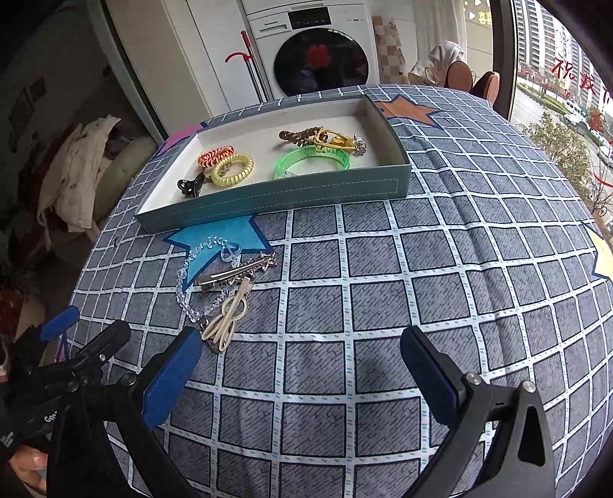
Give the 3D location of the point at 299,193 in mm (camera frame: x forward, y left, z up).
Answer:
(193, 1, 58)

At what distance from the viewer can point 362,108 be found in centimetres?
29.2

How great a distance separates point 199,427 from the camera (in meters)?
0.119

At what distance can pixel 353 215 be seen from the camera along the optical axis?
192 mm

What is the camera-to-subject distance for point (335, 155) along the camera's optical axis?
23.3 centimetres

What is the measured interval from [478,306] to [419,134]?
0.775 feet

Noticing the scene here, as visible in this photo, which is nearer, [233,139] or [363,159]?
[363,159]

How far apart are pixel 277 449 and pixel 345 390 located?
2.18 inches

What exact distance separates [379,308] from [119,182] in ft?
3.551

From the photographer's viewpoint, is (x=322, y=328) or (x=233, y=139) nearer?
(x=322, y=328)

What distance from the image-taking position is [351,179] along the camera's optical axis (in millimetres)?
178

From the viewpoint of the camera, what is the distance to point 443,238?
0.158m

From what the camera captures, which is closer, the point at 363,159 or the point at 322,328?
the point at 322,328

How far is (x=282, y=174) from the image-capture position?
0.754 feet

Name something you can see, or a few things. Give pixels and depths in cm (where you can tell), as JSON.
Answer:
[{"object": "green bangle", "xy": [312, 160]}, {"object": "clear bead chain", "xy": [192, 275]}, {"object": "teal tray", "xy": [276, 200], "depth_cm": 20.2}, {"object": "yellow coil tie", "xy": [233, 168]}, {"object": "cream clip", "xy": [227, 322], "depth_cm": 15.7}, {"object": "silver hair clip", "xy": [238, 272], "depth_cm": 17.3}]

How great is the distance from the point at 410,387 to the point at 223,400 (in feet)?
0.380

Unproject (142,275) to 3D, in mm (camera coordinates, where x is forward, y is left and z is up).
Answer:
(212, 169, -14)

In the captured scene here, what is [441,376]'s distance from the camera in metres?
0.067
